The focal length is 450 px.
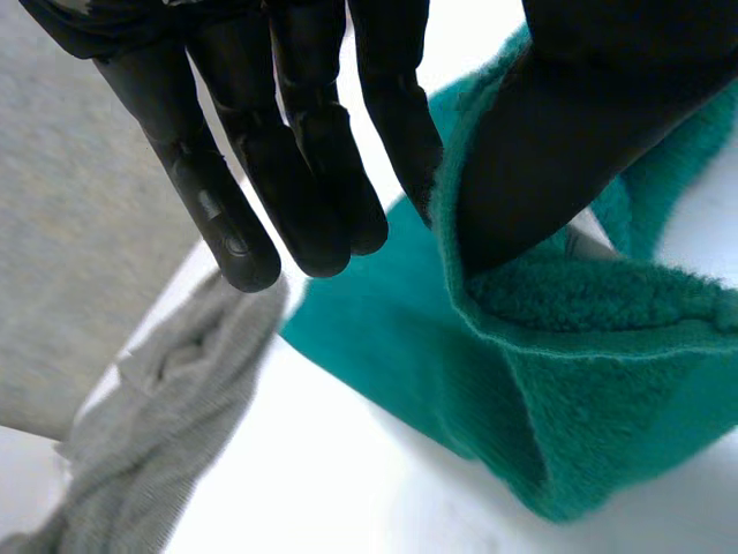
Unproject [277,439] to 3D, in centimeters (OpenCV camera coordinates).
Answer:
(-6.3, 10.8, 30.7)

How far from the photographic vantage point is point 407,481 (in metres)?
0.226

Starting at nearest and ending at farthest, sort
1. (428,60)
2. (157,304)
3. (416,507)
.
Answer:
1. (416,507)
2. (428,60)
3. (157,304)

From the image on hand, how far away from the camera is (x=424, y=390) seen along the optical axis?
243mm

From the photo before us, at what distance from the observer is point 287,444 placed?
11.74 inches

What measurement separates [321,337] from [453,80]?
247 mm

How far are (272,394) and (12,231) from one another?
44.6 centimetres

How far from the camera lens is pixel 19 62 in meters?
0.512

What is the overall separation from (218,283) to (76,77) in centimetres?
34.3

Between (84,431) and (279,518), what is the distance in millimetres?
375

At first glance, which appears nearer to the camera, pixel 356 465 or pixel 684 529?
pixel 684 529

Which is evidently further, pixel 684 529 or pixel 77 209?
pixel 77 209

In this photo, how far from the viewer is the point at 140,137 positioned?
595mm

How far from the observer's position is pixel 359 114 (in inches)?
19.35

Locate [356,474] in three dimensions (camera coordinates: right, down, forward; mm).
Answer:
(-7, 107, 248)

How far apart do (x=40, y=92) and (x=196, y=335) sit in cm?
36.7

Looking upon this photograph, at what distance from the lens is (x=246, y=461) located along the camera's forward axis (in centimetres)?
31.8

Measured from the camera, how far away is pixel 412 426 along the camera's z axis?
241 mm

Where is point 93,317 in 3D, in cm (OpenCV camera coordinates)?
(-38.3, 5.1, 62.3)

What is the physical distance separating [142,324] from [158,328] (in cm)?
19.9

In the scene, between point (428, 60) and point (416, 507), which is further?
point (428, 60)

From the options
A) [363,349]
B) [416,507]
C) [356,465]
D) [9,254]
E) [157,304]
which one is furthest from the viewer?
[157,304]

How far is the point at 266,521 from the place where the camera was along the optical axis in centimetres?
27.4
